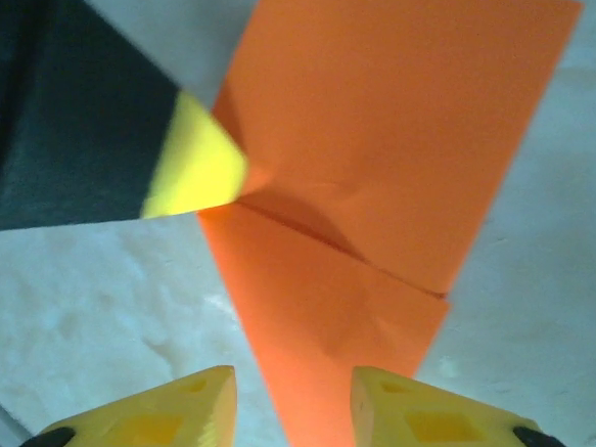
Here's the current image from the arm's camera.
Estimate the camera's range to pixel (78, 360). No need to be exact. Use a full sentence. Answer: In camera coordinates, pixel (78, 360) has a depth of 8in.
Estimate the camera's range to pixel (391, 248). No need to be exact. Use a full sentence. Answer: In camera coordinates, pixel (391, 248) has a depth of 6in.
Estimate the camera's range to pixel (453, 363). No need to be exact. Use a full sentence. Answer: In camera coordinates, pixel (453, 363) has a depth of 5in.
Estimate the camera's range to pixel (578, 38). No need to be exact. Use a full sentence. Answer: In camera coordinates, pixel (578, 38) has a depth of 5in.
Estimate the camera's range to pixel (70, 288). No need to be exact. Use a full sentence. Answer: In camera coordinates, pixel (70, 288) has a depth of 8in.
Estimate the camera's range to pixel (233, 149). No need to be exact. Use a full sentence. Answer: In camera coordinates, pixel (233, 149) has a depth of 5in.
